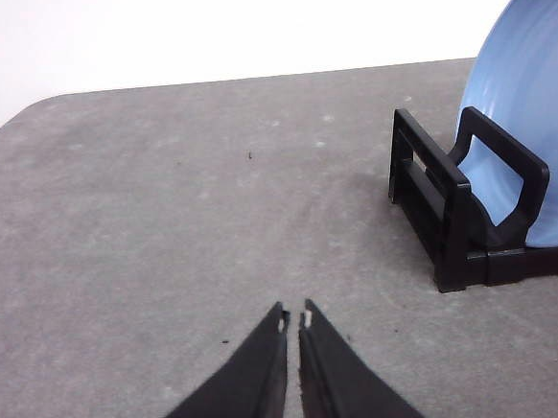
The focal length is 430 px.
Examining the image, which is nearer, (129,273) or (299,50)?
(129,273)

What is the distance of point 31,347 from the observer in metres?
0.271

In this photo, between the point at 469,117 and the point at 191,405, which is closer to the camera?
the point at 191,405

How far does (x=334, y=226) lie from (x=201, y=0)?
0.454 m

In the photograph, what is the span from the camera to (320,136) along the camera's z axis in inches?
19.53

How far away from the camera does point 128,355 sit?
259 mm

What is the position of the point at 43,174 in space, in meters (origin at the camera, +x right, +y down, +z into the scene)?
(-0.251, -0.037, 0.476)

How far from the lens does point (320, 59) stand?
0.686 meters

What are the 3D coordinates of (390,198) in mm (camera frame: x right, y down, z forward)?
(97, -9, 374)

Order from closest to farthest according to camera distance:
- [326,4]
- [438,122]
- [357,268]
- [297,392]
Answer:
1. [297,392]
2. [357,268]
3. [438,122]
4. [326,4]

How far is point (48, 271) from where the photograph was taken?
0.333 meters

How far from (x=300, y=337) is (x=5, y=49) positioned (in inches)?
29.50

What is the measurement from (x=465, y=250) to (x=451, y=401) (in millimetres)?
89

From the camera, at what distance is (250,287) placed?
298mm

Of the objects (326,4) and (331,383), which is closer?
(331,383)

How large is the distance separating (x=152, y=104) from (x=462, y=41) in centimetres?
48.1

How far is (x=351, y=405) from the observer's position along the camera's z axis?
0.245 ft

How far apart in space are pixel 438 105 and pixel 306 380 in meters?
0.507

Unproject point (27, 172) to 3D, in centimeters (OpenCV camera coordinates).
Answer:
(-27.3, -4.0, 48.5)

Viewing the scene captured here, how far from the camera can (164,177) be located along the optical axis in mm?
443

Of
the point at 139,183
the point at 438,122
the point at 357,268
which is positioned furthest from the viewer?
the point at 438,122

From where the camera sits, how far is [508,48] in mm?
346

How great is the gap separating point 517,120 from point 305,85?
365 mm
